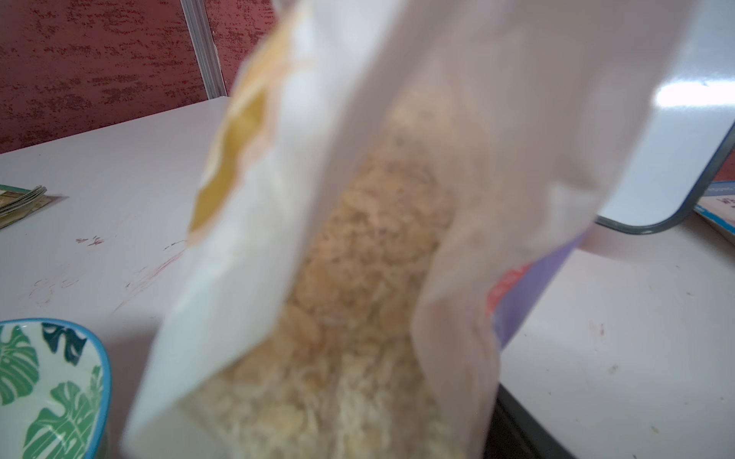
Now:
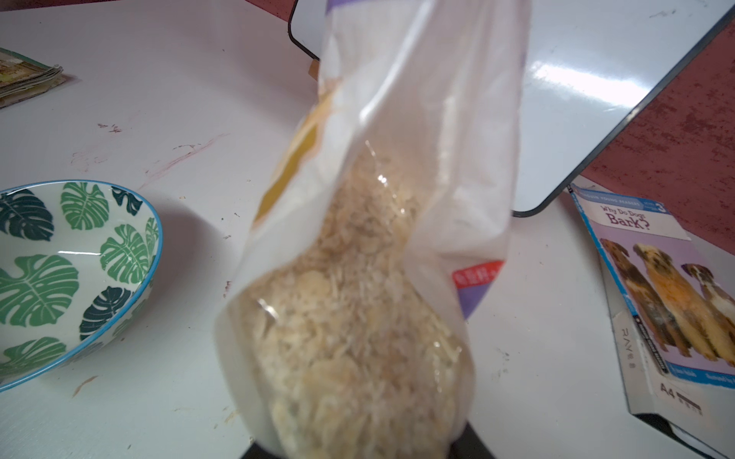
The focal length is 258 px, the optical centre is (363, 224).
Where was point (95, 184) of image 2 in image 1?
[18, 325]
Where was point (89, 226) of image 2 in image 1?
[8, 398]
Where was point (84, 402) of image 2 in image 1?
out of view
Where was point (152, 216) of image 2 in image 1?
[98, 362]
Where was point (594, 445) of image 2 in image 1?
out of view
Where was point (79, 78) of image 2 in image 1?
[66, 196]
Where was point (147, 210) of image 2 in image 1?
[92, 353]
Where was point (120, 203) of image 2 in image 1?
[54, 349]
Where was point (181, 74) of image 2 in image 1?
[178, 169]
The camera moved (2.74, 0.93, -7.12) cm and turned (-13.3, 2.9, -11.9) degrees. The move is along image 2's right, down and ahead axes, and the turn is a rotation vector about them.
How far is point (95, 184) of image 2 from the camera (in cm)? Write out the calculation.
Same point in image 1: (18, 325)
Lens distortion: small
Without the rotation = (18, 325) rotated by (13.3, -2.9, 11.9) degrees = (-17, 190)
Disparity in x = -17 - 95 = -112 px
Pixels from centre = -17 - 363 = -380 px
Depth = (focal length × move right - pixels from centre × move ahead) / disparity = (258 × 2.74 - (-380) × (-7.12)) / (-112) = (706.92 - 2705.6) / (-112) = -1998.68 / (-112) = 17.8 cm
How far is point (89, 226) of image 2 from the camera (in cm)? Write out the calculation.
Same point in image 1: (8, 398)
Lens distortion: small, but non-square pixels can throw off triangulation
Depth by eye ≈ 18.5 cm
